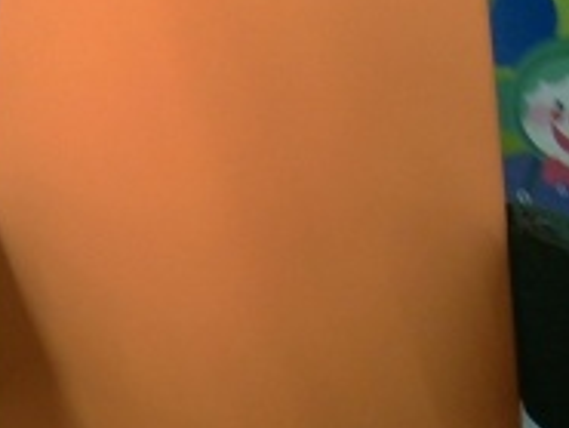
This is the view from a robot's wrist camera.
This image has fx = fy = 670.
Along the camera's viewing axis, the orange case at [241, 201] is 3.3 inches out.
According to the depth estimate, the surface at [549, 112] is 7.4 inches from the camera.
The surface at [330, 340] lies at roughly 3.2 inches from the camera.
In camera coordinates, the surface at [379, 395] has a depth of 3.2 inches.
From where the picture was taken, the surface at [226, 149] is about 3.3 inches away.
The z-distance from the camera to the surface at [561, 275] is 3.1 inches.
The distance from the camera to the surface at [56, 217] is 3.1 inches.
